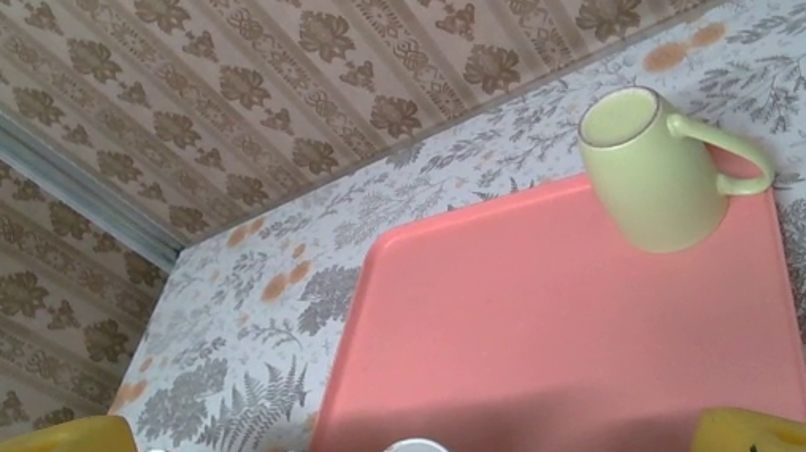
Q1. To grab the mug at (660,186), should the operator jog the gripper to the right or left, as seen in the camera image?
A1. Right.

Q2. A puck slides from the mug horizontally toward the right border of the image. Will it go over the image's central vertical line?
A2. No.

